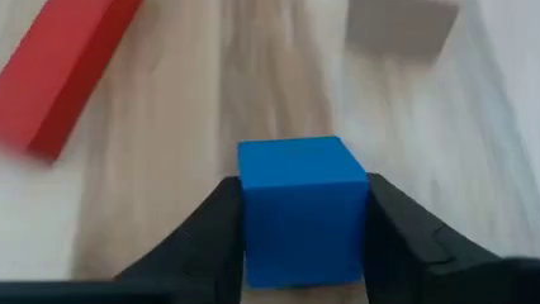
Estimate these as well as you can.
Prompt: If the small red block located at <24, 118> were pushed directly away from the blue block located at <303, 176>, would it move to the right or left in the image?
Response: left

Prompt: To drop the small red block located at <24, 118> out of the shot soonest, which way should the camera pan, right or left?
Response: right

